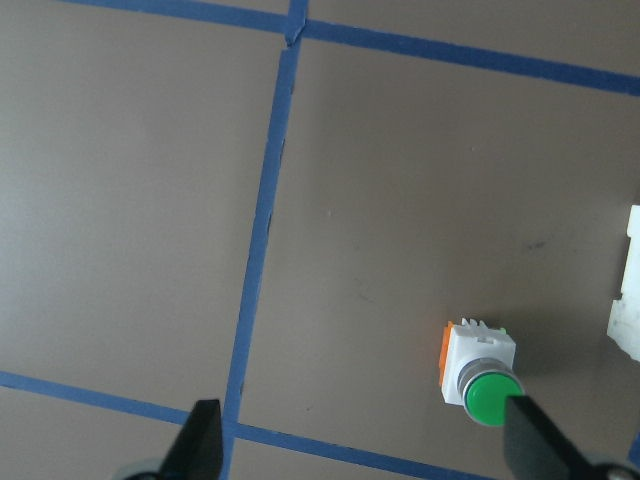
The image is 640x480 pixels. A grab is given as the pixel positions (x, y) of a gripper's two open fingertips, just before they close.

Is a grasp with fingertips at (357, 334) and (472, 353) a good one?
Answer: No

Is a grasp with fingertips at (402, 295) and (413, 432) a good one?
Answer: No

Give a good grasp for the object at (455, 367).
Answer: [[424, 352], [529, 380]]

